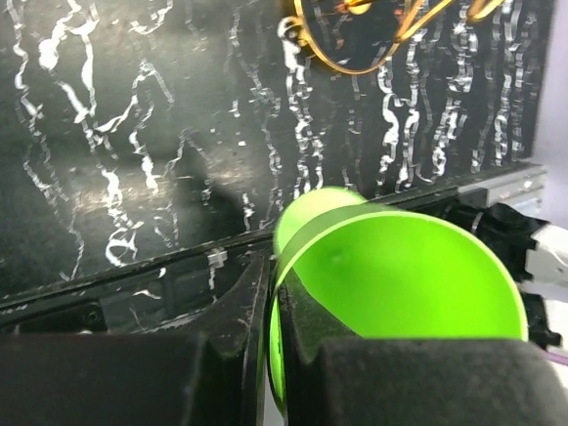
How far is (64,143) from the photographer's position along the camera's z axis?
12.02 inches

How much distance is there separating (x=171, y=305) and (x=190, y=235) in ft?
0.253

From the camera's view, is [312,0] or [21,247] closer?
[21,247]

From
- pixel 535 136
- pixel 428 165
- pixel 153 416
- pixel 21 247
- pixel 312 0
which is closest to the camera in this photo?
pixel 153 416

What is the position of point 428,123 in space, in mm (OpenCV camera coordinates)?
(201, -124, 536)

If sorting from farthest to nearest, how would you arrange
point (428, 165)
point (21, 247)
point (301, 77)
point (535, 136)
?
1. point (535, 136)
2. point (428, 165)
3. point (301, 77)
4. point (21, 247)

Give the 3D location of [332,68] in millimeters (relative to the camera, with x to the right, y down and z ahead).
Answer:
(54, -160, 427)

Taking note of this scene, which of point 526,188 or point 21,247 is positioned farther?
point 526,188

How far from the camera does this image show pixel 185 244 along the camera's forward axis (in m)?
0.384

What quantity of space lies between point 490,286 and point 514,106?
2.087ft

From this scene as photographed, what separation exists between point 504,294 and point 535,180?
744 mm

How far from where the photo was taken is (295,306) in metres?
0.096

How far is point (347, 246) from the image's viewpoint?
17.8 cm

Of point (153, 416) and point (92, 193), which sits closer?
point (153, 416)

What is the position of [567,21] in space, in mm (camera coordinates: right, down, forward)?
(474, -321, 647)

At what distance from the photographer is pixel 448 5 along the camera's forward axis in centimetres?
50.0

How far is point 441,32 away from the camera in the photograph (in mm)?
506

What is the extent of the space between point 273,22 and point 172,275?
270mm

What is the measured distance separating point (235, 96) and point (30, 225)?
0.213 m

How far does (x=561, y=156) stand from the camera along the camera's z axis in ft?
2.323

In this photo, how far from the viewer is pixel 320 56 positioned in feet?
1.310

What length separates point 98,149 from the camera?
1.051 feet

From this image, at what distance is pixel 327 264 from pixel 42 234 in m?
0.257
